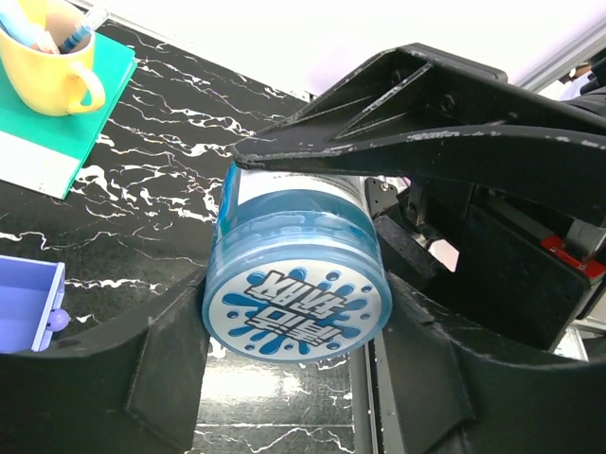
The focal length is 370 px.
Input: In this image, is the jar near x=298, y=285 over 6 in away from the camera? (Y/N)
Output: N
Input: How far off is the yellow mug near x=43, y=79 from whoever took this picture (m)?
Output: 0.362 m
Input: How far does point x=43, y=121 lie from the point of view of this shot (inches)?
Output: 16.1 in
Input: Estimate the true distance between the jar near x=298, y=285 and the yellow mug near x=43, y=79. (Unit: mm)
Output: 397 mm
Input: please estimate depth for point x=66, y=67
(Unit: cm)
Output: 35.2 cm
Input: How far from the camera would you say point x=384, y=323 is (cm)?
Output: 9.1 cm
